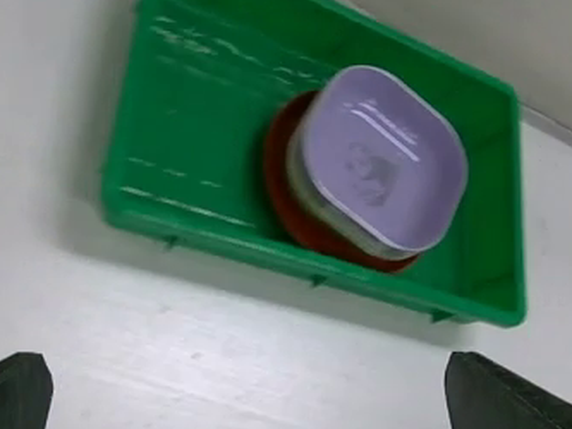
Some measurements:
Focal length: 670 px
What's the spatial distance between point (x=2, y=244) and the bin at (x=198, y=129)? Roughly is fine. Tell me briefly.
My estimate is 182 millimetres.
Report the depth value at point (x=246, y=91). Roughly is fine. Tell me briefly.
Around 591 millimetres.
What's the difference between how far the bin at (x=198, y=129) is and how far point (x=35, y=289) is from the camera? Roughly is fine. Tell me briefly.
Roughly 107 millimetres.
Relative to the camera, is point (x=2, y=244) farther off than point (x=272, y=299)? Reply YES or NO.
NO.
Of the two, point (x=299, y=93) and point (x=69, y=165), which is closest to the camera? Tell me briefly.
Should be point (x=69, y=165).
